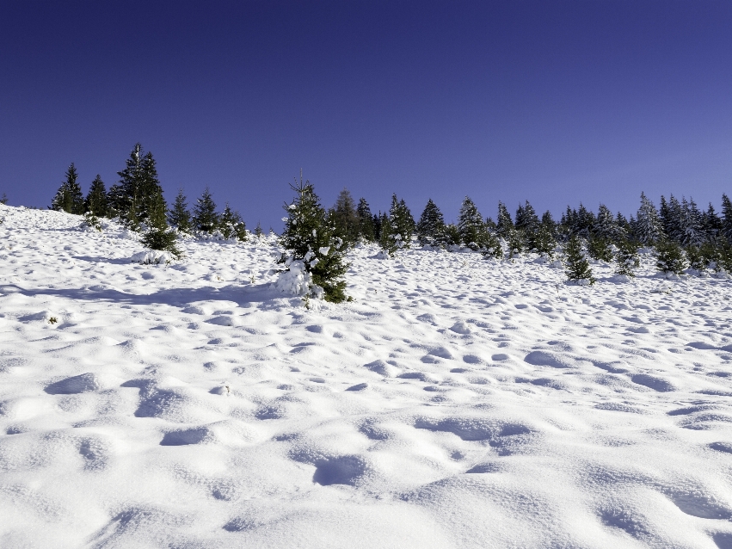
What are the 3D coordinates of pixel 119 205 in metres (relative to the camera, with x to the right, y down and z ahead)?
(-18.47, -5.20, 27.72)

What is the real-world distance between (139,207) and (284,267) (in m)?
18.8

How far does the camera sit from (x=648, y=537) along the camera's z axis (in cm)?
137

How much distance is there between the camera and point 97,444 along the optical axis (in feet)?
6.80

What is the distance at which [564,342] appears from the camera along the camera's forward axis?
5621 millimetres

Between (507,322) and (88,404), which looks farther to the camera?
(507,322)

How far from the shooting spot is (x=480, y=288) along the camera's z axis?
11338 mm

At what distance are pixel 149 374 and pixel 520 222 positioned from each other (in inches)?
2536

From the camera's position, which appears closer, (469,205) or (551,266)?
(551,266)

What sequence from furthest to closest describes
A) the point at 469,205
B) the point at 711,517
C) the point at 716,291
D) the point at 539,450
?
1. the point at 469,205
2. the point at 716,291
3. the point at 539,450
4. the point at 711,517

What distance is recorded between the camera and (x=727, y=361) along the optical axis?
4805 millimetres

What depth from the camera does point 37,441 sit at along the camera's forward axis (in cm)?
205

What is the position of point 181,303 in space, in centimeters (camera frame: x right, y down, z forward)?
(-341, 53, 685)

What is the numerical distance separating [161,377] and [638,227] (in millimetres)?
61396

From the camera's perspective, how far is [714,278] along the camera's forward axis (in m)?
19.2

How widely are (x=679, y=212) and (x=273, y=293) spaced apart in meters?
65.9

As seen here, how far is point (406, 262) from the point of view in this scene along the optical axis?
17.6 meters

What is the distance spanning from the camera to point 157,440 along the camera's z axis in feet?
7.43

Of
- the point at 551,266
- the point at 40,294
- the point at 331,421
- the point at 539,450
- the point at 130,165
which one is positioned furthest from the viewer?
the point at 130,165

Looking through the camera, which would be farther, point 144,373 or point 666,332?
point 666,332

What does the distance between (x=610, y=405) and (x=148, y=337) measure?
502 centimetres

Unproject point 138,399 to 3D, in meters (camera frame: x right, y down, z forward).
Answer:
(-1.75, 0.96, 2.84)

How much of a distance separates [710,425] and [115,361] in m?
4.96
